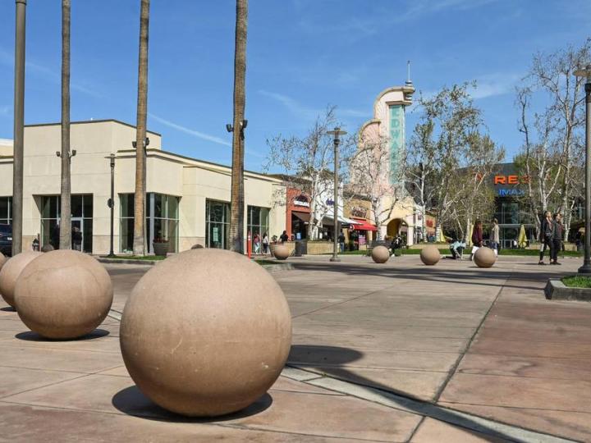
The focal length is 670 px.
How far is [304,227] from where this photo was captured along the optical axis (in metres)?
63.9

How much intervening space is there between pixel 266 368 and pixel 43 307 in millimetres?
4268

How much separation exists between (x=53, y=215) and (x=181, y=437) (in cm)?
4433

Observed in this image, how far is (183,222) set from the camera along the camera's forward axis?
150ft

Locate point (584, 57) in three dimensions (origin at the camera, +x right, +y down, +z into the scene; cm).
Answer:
(1565, -892, 3690)

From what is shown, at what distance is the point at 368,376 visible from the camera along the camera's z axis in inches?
248

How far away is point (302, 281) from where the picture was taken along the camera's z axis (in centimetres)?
1907

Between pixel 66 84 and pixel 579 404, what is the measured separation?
98.3 feet

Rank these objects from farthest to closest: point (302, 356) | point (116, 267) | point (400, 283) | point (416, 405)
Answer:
point (116, 267) > point (400, 283) > point (302, 356) > point (416, 405)

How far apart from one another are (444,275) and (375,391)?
1686cm

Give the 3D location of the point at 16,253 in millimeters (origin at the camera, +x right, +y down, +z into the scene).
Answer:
(-6296, 713, 14699)

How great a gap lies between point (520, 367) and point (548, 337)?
2.27 metres

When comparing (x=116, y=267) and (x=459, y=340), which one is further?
(x=116, y=267)

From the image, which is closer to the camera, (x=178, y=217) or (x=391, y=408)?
(x=391, y=408)

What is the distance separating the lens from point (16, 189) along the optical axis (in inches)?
610

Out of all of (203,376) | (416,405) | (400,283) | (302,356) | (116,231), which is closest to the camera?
(203,376)

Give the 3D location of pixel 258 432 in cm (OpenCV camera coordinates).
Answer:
(-25, 141, 442)

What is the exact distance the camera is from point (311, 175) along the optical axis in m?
50.0

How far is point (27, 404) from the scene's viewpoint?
16.4 feet

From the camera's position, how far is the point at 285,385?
589 cm

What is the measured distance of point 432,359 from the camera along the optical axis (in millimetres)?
7248

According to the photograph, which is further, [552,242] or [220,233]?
[220,233]

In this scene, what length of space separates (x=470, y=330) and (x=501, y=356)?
2.07 m
